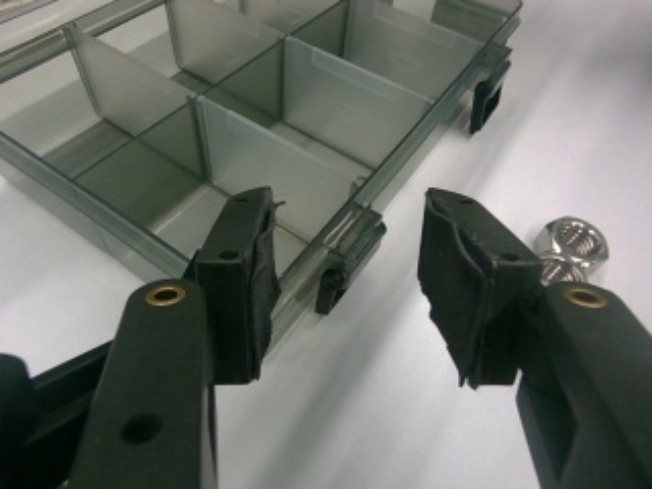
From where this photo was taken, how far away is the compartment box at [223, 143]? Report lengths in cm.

15.1 centimeters

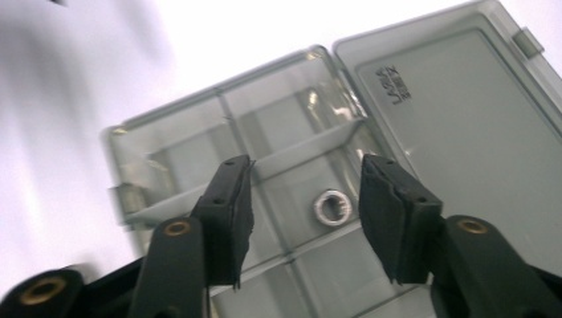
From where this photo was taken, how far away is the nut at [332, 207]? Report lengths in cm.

17.9 centimeters

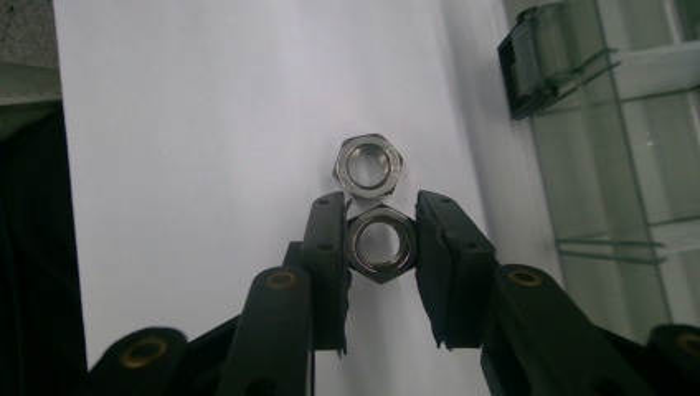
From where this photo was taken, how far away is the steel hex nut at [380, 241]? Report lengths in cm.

11.1 centimeters

